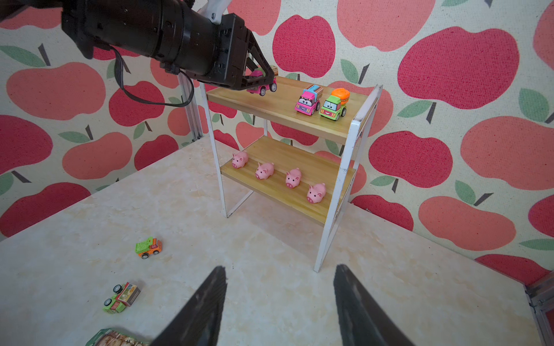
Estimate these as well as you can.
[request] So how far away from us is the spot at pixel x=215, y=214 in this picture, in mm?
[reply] about 573 mm
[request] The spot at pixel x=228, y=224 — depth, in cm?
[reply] about 55.0 cm
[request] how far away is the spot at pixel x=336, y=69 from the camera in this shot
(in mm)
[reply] about 507 mm
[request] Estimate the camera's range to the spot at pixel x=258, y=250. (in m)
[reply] about 0.494 m
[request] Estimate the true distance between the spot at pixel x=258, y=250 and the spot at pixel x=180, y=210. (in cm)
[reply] about 27.0 cm
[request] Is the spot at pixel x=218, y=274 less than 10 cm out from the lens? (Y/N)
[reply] Y
